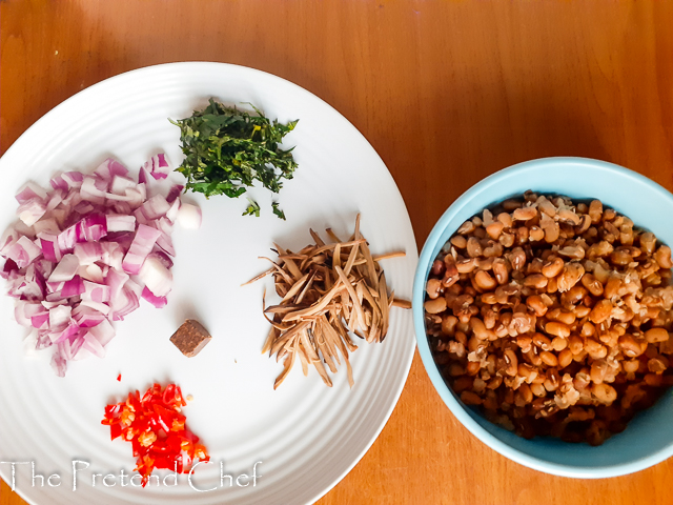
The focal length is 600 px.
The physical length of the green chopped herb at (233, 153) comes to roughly three inches.
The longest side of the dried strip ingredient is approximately four inches.
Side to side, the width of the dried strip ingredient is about three inches.
